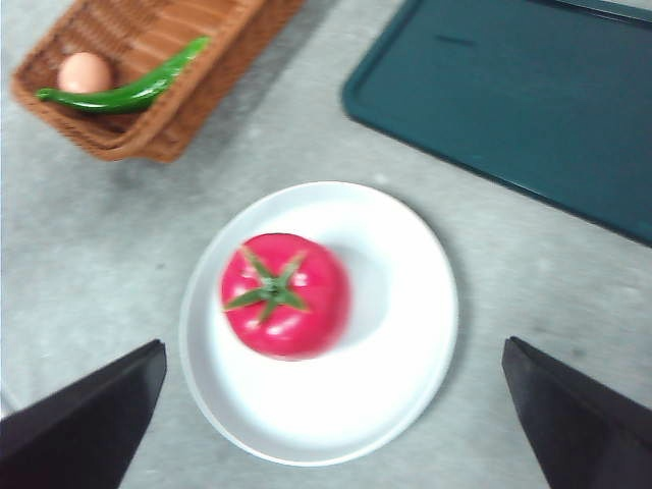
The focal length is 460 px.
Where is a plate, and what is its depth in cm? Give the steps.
Position in the image: (406, 336)
Edges: (318, 182), (318, 466)
Apparent size = 466 - 182 = 284 px
True size ≈ 18.5 cm
Depth = focal length * true size / apparent size = 460 * 18.5 / 284 = 30.0 cm
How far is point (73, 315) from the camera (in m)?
0.376
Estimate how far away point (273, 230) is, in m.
0.344
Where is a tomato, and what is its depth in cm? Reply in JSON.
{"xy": [285, 295], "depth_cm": 25.4}
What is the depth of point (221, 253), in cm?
33.9
